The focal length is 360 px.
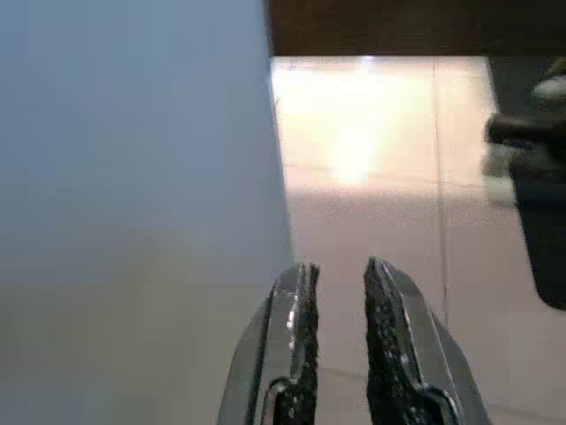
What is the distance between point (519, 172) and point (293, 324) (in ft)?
3.135

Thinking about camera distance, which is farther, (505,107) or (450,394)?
(505,107)

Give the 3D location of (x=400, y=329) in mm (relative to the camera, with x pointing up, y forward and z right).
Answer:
(-26, 77, 24)

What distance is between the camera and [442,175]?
0.862 metres

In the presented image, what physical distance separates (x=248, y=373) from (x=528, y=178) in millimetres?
970

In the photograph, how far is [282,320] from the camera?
0.262ft

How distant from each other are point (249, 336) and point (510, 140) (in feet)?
3.114

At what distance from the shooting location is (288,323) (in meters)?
0.079

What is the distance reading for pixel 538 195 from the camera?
0.824 m

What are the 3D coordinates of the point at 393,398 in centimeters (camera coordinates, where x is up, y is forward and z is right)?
(-3.8, 7.1, 2.1)

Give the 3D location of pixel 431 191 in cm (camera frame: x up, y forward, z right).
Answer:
(4.3, 84.9, 33.8)

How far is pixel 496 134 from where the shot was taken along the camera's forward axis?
0.851 m

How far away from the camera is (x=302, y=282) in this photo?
0.092 m

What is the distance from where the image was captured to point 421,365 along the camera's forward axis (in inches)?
2.69

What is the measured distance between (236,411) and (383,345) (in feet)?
0.117

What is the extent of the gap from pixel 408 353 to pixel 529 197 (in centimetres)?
91.9

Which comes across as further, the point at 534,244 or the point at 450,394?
the point at 534,244

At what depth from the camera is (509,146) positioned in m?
0.867

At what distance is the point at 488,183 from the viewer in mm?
843

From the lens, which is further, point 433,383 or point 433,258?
point 433,258

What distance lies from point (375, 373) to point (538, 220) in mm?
899
